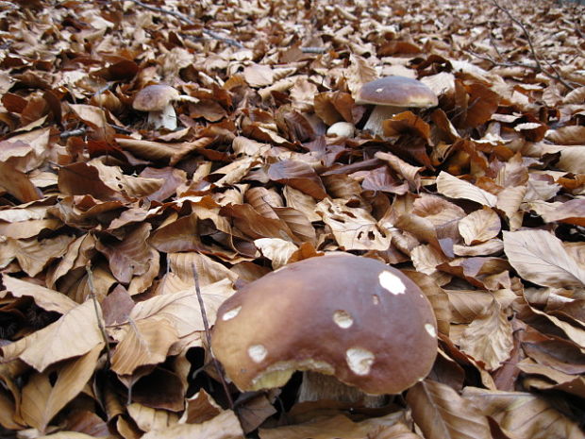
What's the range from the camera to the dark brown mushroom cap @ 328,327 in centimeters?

28.6

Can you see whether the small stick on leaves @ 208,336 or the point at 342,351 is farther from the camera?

small stick on leaves @ 208,336

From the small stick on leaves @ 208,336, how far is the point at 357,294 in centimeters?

10.8

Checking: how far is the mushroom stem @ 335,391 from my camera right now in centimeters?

34.0

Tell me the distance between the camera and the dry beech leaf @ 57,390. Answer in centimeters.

32.4

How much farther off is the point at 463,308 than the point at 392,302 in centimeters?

10.1

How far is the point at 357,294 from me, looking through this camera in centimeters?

29.7

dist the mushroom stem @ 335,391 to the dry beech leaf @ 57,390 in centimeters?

18.1

